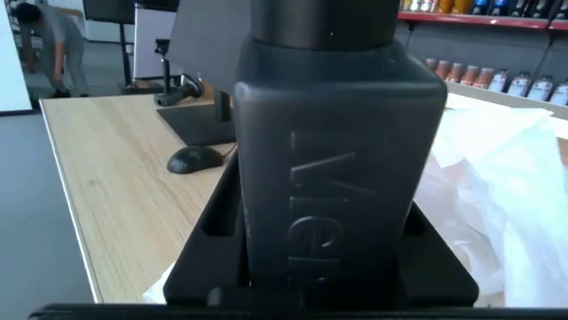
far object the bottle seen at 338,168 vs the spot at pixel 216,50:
the spot at pixel 216,50
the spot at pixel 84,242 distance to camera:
32.2 centimetres
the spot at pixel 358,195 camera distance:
6.2 centimetres
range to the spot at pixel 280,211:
6.5 centimetres
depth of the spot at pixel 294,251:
7.1 centimetres
